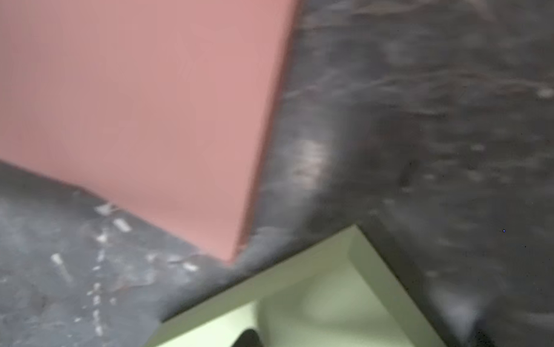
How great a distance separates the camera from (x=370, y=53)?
0.238 ft

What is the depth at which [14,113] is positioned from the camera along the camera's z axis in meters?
0.12

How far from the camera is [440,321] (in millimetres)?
97

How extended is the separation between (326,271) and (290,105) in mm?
35

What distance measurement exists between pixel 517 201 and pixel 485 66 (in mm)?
27

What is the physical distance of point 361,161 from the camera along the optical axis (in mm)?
85

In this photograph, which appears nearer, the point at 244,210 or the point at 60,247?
the point at 244,210

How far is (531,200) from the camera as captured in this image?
0.07m

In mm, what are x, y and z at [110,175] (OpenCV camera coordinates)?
(-40, -1, 116)

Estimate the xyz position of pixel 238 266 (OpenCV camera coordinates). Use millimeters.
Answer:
(-9, 22, 115)

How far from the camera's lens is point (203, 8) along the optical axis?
8.1 centimetres

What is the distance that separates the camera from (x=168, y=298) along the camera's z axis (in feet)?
0.44

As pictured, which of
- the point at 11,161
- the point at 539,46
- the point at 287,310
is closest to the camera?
the point at 539,46

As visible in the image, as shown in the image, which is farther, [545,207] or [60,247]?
[60,247]

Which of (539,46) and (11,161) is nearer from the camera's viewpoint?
(539,46)

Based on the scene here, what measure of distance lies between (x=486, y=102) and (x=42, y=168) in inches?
4.51

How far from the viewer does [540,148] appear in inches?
2.65

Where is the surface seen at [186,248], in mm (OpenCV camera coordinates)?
(-22, 18, 120)

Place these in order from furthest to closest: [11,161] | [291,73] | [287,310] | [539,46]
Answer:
[11,161] > [287,310] > [291,73] > [539,46]

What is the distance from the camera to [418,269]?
3.62 inches

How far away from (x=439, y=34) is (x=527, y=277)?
53 millimetres

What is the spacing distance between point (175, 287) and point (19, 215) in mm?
51
